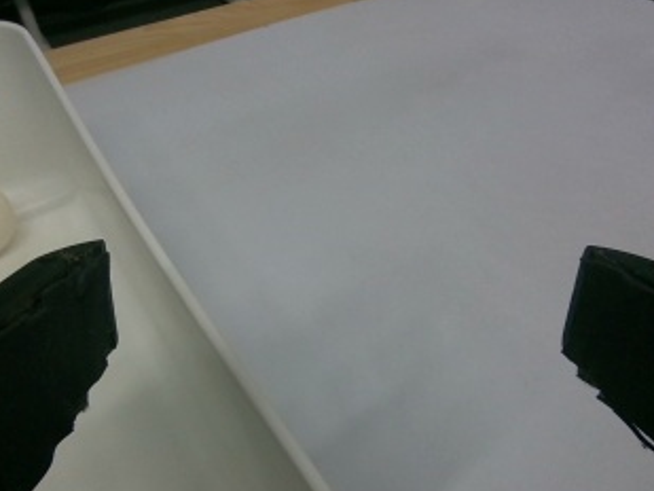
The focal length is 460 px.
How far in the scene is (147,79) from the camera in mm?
350

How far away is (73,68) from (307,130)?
229 mm

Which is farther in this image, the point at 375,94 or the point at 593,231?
the point at 375,94

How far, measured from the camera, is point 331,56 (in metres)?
0.396

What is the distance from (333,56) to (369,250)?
0.213 meters

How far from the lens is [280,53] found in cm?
39.2

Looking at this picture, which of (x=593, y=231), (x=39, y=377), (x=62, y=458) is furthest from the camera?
(x=593, y=231)

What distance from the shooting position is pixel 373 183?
0.984 feet

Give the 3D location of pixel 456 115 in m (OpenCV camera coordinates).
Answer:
(0.098, -0.100, 0.358)

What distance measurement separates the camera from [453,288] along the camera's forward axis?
0.831 ft

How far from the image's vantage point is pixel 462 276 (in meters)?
0.260

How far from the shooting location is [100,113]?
0.320 meters

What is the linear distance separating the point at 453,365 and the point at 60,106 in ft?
0.691

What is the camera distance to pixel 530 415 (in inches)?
8.41

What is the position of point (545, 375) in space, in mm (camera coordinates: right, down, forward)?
(104, 62, 227)

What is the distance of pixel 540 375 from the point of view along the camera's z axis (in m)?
0.227

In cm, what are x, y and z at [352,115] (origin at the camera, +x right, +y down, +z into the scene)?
(1.8, -9.7, 34.4)

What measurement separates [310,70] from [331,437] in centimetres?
29.0

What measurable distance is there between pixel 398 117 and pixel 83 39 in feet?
5.462

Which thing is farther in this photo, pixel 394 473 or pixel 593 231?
pixel 593 231

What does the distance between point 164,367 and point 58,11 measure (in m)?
1.994

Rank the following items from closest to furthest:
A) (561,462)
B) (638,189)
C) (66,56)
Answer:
(561,462) → (638,189) → (66,56)

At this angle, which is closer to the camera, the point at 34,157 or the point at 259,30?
the point at 34,157
